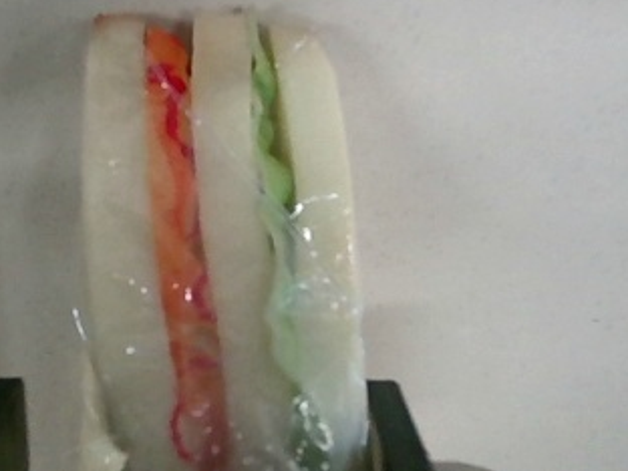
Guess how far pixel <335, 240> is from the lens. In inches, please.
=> 5.7 in or so.
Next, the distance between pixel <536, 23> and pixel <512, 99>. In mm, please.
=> They're about 17 mm apart.
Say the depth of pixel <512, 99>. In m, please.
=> About 0.175 m from the camera.
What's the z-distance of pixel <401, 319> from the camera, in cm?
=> That's 19.6 cm.
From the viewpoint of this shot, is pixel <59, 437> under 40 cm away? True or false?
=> True.
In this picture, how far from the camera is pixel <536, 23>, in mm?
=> Maybe 169 mm.
